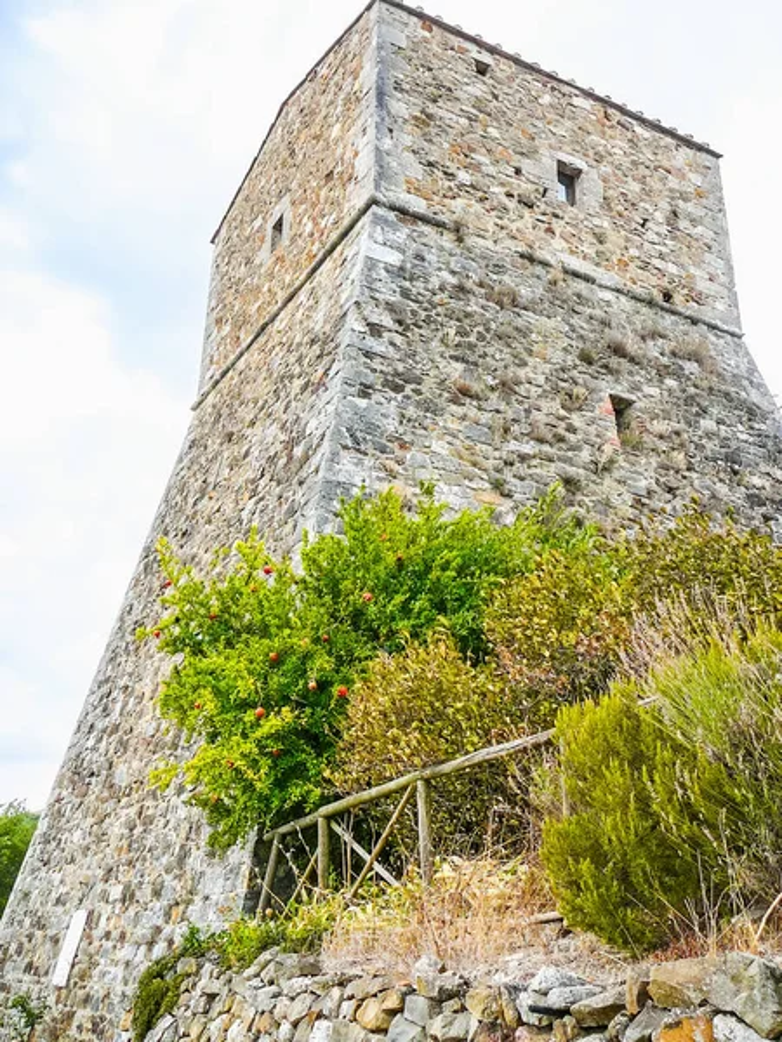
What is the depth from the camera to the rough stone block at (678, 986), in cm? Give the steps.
Edges: (648, 983), (710, 983)
Physical size across the line of sight ≈ 17.3 cm
Size in pixels = 710 - 648 = 62 px
Focal length ≈ 940 px
Distance = focal length × physical size / size in pixels = 940 × 17.3 / 62 = 262.3 cm
